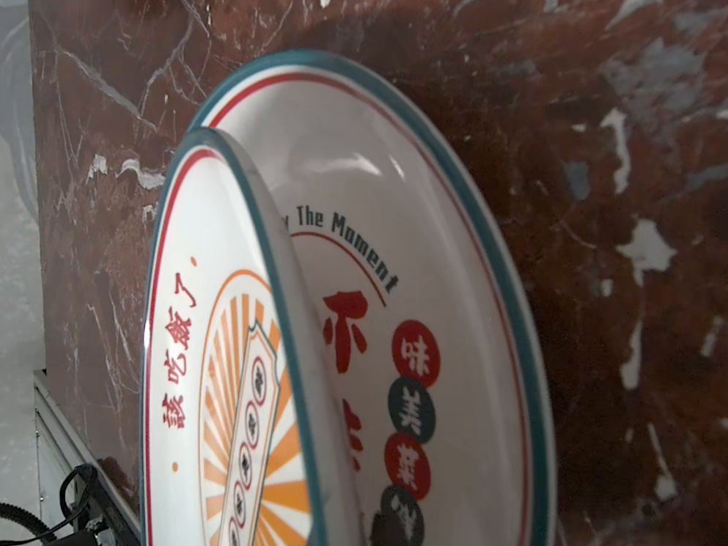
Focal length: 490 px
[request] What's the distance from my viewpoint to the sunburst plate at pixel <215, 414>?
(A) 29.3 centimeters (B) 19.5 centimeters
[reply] (B) 19.5 centimeters
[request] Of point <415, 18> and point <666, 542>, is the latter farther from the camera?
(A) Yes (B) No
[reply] (B) No
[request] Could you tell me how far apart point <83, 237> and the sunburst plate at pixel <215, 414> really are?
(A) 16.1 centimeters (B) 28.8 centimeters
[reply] (B) 28.8 centimeters
